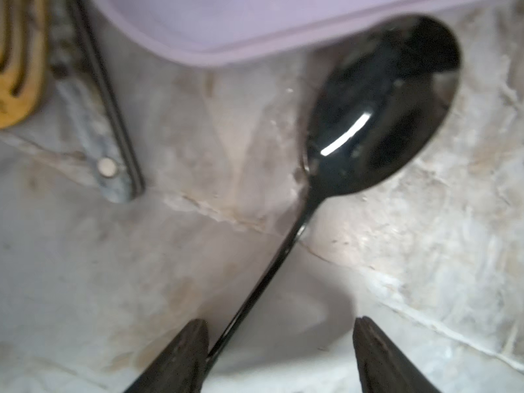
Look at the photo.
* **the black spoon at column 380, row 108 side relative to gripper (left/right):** right
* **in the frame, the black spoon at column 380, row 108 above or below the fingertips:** above
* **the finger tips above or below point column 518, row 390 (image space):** above
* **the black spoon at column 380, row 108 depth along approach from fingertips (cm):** 1.0
